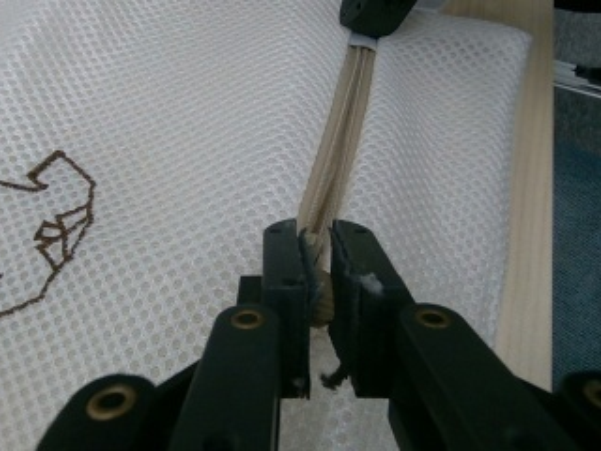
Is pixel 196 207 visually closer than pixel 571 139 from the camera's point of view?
Yes

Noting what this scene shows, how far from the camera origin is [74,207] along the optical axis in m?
0.123

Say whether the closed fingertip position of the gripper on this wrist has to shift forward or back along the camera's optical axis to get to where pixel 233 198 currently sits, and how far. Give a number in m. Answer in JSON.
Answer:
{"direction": "forward", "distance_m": 0.025}

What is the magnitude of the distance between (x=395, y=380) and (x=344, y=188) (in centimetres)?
8.1

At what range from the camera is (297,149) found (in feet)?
0.507

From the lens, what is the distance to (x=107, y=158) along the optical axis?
0.141 metres

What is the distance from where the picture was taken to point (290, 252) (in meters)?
0.091

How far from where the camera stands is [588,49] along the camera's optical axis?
3.554 ft

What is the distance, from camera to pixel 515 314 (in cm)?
14.6

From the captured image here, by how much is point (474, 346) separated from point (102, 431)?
5.4 cm

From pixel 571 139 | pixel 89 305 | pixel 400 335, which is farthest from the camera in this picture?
pixel 571 139

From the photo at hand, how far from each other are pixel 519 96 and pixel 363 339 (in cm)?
16.3

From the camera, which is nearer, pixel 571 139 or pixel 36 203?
pixel 36 203

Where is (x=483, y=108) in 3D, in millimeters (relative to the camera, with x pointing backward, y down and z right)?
(-173, -49, 76)

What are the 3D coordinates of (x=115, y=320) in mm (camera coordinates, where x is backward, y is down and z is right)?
(-106, 25, -49)

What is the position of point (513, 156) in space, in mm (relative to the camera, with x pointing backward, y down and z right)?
(-174, -29, 89)

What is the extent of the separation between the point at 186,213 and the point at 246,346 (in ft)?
0.258

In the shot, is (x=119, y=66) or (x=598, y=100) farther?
(x=598, y=100)

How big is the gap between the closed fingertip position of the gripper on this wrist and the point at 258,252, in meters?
0.020

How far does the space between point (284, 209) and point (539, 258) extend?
0.099m

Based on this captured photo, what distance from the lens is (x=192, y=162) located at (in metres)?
0.149

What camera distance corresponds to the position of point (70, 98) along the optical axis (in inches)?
5.91

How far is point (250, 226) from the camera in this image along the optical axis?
0.430ft

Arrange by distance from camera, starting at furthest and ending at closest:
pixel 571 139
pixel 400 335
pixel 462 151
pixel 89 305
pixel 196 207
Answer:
pixel 571 139 > pixel 462 151 > pixel 196 207 > pixel 89 305 > pixel 400 335

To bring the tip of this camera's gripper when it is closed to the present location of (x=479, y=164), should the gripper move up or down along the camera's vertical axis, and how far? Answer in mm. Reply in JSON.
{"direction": "up", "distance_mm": 32}

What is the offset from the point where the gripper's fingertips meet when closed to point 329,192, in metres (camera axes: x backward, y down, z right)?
(-0.030, -0.019, 0.006)

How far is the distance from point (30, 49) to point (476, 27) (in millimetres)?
187
